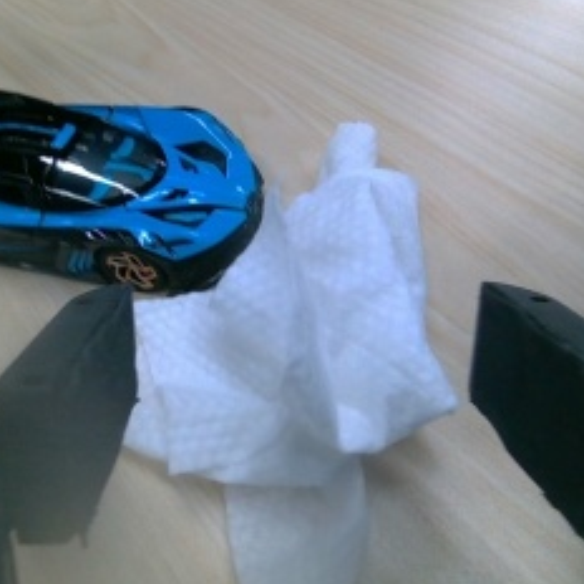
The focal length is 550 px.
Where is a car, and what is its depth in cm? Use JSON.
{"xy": [84, 192], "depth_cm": 17.1}
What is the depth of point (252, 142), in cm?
21.9
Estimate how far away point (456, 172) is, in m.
0.199
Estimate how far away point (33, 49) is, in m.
0.279
